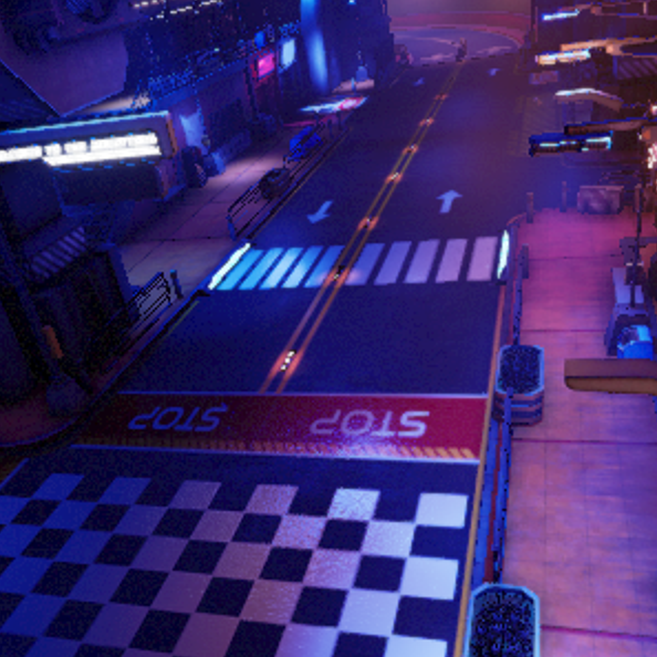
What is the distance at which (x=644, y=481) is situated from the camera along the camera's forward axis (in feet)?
44.4

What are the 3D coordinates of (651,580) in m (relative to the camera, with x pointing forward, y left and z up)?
(11.38, -5.32, -4.21)

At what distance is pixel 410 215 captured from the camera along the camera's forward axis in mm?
30153

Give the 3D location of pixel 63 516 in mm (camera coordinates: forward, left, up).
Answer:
(15441, 6002, -4299)

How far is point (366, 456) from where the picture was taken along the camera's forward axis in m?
15.8

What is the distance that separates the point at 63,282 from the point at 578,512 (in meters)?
15.7

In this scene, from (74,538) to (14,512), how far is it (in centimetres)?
214

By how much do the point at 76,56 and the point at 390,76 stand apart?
4604 cm

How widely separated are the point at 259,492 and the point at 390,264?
12.6m

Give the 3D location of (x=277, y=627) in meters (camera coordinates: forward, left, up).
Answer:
(11.79, 0.90, -5.25)

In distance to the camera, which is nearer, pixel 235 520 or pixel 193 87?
pixel 235 520

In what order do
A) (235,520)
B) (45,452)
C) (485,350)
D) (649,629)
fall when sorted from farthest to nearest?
(485,350) → (45,452) → (235,520) → (649,629)

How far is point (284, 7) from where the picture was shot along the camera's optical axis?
200 feet

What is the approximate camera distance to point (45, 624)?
1258 centimetres

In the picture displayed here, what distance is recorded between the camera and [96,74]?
1894cm

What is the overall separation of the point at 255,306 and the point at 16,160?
9.75 meters

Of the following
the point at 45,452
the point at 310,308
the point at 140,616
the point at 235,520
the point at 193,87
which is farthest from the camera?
the point at 193,87

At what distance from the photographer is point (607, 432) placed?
49.4 feet

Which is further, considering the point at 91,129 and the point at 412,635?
the point at 91,129

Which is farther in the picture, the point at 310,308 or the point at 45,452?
the point at 310,308

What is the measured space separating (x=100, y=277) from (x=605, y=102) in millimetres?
14958

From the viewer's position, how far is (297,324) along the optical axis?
22.5 meters

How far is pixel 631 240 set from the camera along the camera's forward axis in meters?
23.9
